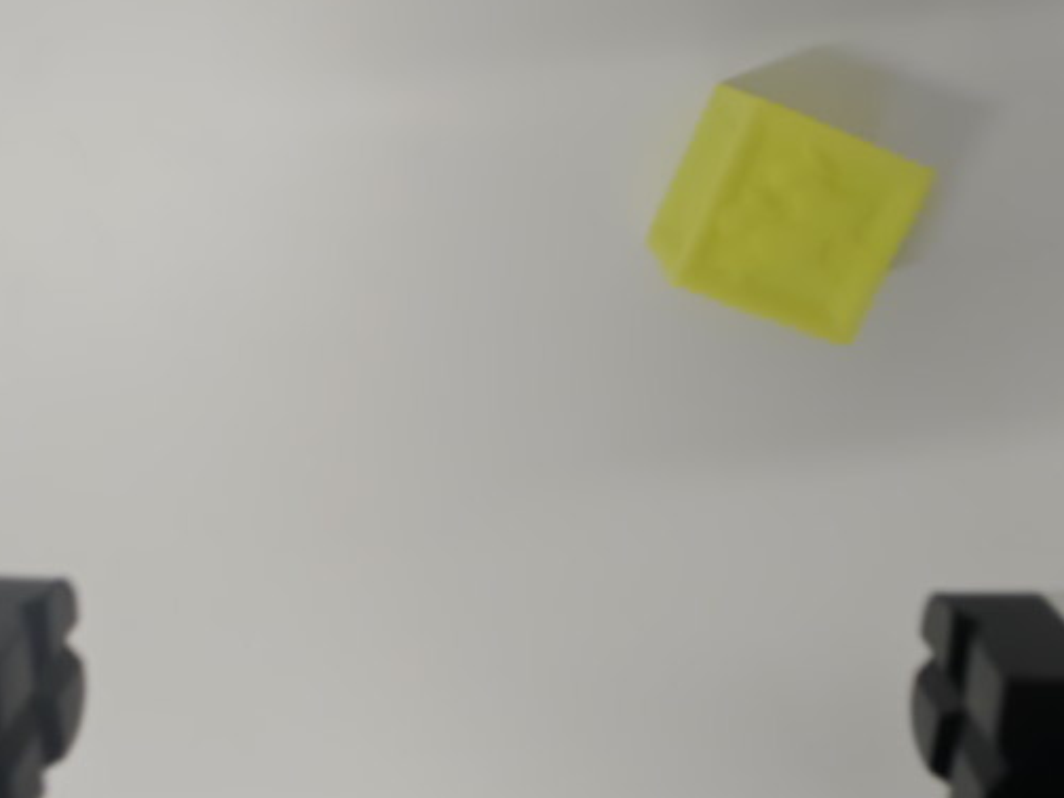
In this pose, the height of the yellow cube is 5.4 centimeters.
